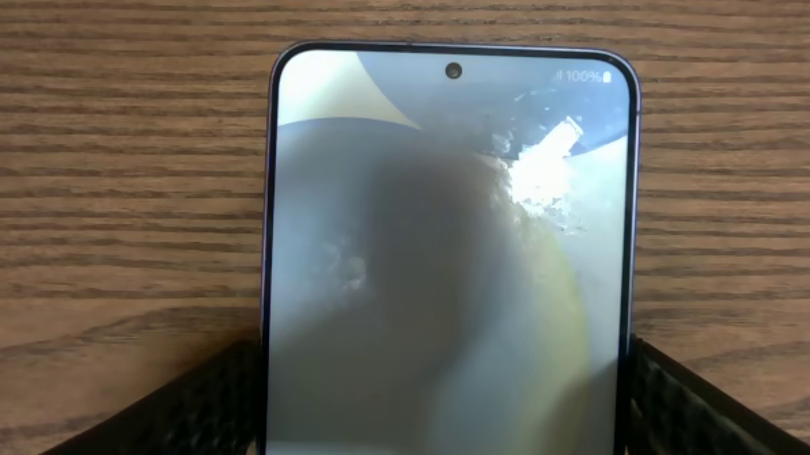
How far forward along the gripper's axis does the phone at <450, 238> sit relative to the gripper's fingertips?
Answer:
0.006 m
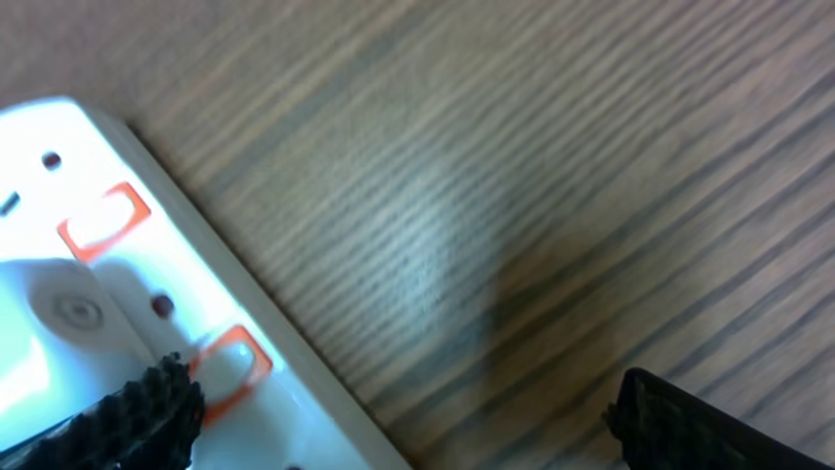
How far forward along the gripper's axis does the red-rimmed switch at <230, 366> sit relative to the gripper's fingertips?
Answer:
0.010 m
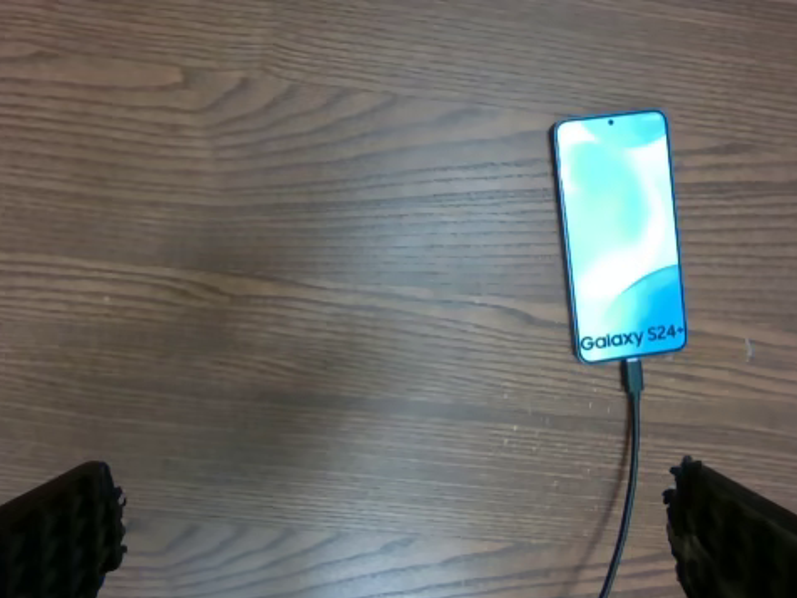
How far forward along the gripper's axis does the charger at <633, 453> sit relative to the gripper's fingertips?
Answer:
0.212 m
